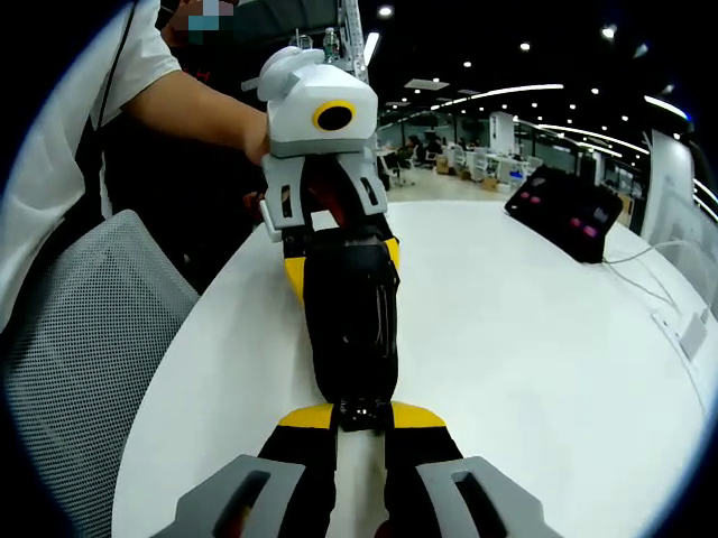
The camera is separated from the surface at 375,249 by 10.9 centimeters.
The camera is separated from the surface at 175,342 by 18.8 centimeters.
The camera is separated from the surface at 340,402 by 11.3 centimeters.
